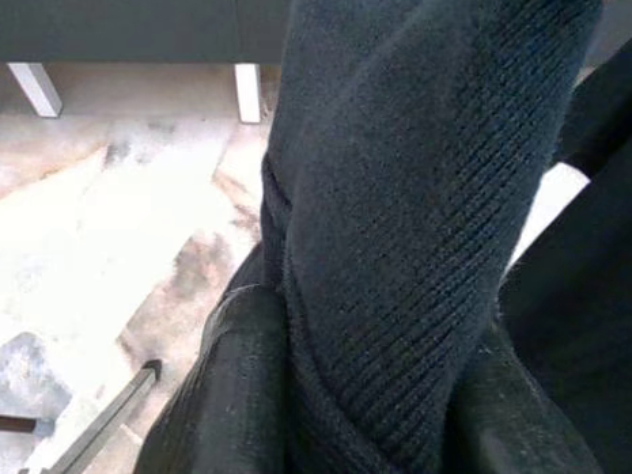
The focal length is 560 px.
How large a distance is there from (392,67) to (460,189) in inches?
0.70

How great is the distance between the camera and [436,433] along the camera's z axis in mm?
60

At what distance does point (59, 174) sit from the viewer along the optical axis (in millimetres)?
990

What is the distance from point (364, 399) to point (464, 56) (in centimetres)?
3.8

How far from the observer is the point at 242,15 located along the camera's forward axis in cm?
78.2

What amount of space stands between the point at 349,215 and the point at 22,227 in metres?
1.009

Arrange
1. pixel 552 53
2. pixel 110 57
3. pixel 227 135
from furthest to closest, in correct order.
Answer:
pixel 227 135
pixel 110 57
pixel 552 53

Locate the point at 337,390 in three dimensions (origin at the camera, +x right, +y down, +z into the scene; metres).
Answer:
(0.003, 0.017, 0.062)

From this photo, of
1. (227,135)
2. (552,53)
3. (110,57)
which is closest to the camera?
(552,53)

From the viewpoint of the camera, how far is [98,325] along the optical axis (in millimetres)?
848

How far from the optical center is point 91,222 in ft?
3.087

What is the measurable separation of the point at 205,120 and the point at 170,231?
245 millimetres

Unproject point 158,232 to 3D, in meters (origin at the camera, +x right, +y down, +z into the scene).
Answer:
(-0.267, -0.006, 0.932)

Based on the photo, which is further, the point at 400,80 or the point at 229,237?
the point at 229,237

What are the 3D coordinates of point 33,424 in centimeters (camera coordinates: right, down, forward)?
(-39.6, 26.3, 74.9)

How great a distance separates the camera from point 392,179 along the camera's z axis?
62mm

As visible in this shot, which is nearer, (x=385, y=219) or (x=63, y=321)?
(x=385, y=219)

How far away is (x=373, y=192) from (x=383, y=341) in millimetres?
17

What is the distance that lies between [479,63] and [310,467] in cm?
4.8

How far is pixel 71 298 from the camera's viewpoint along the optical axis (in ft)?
2.854

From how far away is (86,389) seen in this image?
796 mm

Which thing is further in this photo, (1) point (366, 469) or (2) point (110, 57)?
(2) point (110, 57)

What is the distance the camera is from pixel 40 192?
0.972 meters
